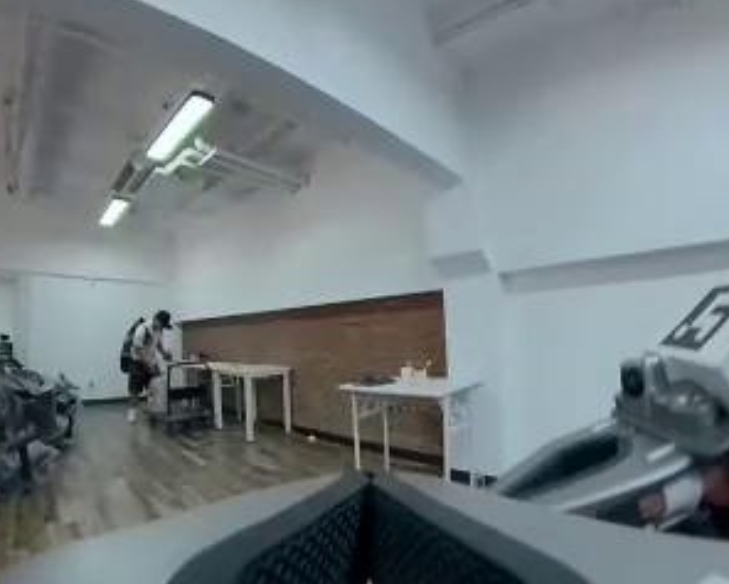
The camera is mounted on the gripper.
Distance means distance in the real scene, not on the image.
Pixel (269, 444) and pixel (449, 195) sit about 9.5 ft from each other.
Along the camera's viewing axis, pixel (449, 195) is 8.3 ft out.
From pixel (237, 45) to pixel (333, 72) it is 1.7 ft.
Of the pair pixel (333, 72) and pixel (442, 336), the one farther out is pixel (442, 336).
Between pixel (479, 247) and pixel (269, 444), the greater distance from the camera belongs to pixel (269, 444).
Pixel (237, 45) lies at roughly 3.9 ft from the camera.
